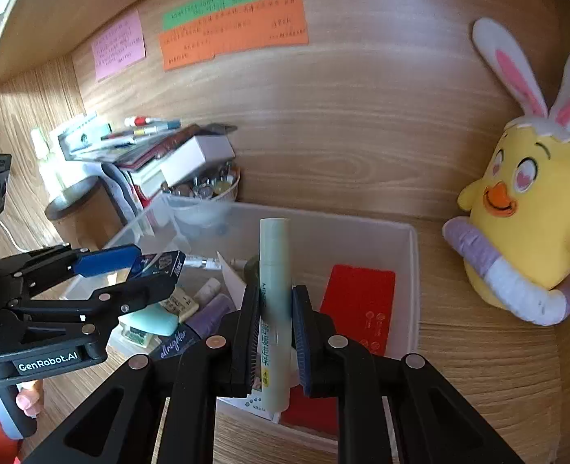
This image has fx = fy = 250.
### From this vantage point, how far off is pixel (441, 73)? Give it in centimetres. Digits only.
18.5

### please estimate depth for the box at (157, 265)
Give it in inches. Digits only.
6.5

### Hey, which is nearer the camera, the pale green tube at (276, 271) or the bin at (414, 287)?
pale green tube

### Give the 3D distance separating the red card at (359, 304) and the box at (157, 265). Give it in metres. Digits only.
0.151

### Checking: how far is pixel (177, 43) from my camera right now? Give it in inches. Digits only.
9.7

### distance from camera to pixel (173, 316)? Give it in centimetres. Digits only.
18.3

